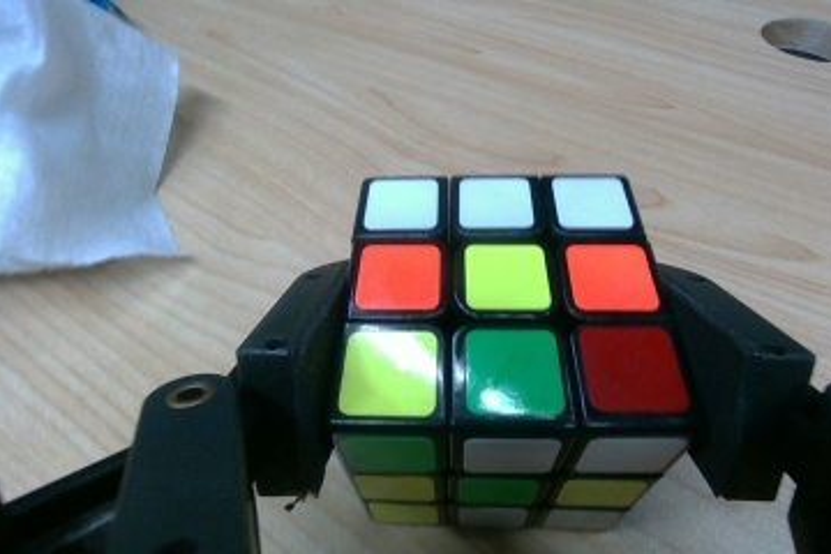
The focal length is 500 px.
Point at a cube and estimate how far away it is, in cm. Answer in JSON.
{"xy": [513, 335], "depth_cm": 7.7}
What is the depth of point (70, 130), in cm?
15.8
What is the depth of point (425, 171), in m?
0.195
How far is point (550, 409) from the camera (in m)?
0.070
